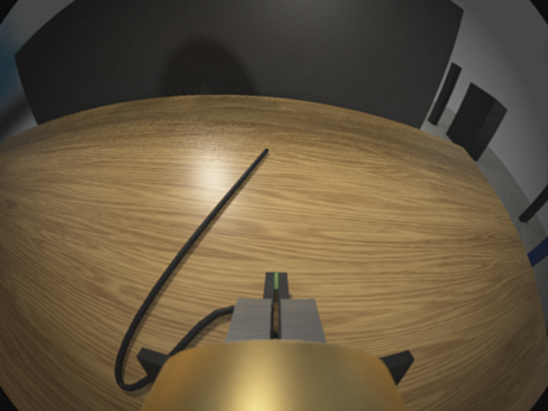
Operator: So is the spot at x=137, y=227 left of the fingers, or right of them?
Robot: left
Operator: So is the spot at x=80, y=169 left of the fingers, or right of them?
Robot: left
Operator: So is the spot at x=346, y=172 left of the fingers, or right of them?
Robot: right
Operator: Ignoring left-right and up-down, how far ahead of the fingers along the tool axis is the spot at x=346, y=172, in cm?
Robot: 9.5cm
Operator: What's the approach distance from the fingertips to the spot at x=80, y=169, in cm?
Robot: 6.9cm
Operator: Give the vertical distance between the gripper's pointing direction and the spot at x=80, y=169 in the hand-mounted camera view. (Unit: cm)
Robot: 8.1cm up
